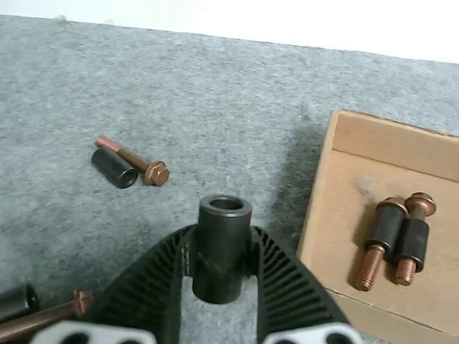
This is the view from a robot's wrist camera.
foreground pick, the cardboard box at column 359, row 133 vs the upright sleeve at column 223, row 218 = upright sleeve
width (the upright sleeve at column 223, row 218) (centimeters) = 2.2
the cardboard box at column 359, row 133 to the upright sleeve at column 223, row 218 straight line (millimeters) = 189
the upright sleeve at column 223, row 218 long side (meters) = 0.041
